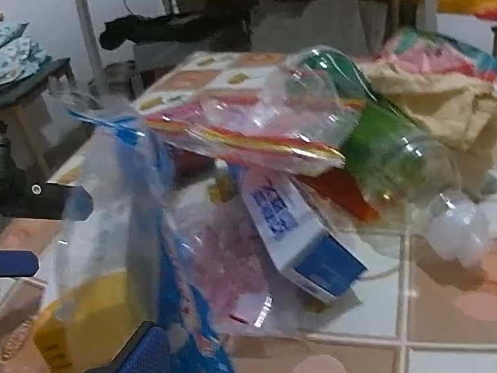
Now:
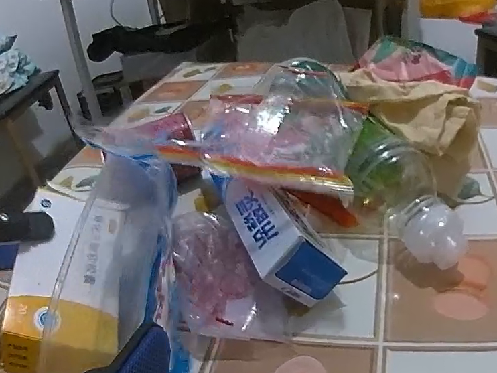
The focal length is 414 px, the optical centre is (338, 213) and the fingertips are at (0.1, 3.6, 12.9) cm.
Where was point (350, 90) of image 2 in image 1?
[373, 80]
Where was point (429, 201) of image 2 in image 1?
[453, 197]
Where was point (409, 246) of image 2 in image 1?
[432, 242]
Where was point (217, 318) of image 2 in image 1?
[229, 314]
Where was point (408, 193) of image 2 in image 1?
[431, 188]
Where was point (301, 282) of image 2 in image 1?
[320, 278]
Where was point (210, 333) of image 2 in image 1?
[222, 330]
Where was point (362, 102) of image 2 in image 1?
[384, 93]
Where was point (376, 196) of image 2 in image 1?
[397, 190]
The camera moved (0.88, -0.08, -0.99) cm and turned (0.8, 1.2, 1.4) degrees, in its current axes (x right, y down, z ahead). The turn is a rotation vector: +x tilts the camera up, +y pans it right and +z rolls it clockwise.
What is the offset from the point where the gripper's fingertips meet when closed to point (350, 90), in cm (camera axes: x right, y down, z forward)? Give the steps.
Match in image 1: (373, 80)
Lens distortion: too large to triangulate
Estimated depth ≈ 32.5 cm
Right of the camera ≈ 1.0 cm
Down from the camera ≈ -10.0 cm
Offset = (right, down, depth) - fingertips = (1.0, -10.0, 32.5) - (0.1, 3.6, 12.9) = (0.9, -13.6, 19.6) cm
Between the fingers? no
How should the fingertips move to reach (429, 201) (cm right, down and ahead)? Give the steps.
Match in image 1: (453, 197)
Lens distortion: too large to triangulate
Estimated depth ≈ 26.6 cm
Right of the camera ≈ 6.0 cm
Down from the camera ≈ -0.8 cm
Offset = (right, down, depth) - fingertips = (6.0, -0.8, 26.6) - (0.1, 3.6, 12.9) = (5.9, -4.4, 13.7) cm
Between the fingers? no
